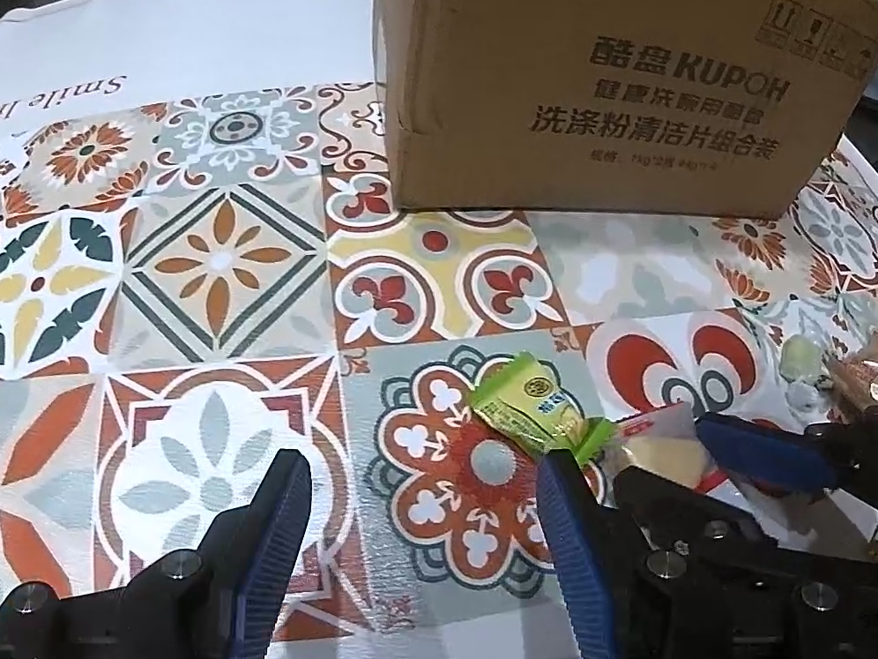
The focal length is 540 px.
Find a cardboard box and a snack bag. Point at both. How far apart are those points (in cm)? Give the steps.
Cardboard box: at (589, 36), depth ≈ 16.8 cm
Snack bag: at (520, 399), depth ≈ 17.5 cm
Offset across the image ≈ 13.0 cm
Depth offset = 17.5 - 16.8 = 0.7 cm
Straight-line distance = √(offset across the image² + depth offset²) = √(13.0² + 0.7²) = 13.0 cm
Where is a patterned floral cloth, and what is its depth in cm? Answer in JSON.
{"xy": [11, 358], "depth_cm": 17.6}
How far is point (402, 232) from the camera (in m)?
0.231
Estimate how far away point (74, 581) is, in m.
0.133
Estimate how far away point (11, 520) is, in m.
0.140
